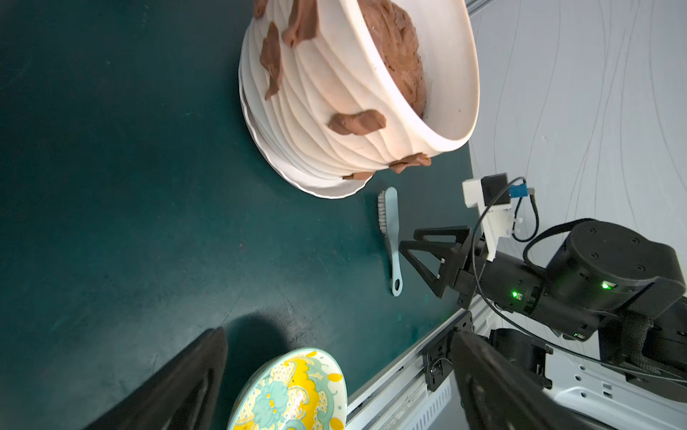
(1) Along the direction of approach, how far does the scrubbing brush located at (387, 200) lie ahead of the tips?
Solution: About 0.272 m
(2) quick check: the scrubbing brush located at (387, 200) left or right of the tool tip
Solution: Right
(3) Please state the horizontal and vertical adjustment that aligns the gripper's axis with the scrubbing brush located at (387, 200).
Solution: Right: 0.072 m / down: 0.067 m
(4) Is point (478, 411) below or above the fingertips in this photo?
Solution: Below
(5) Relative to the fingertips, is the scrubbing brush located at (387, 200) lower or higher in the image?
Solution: Higher
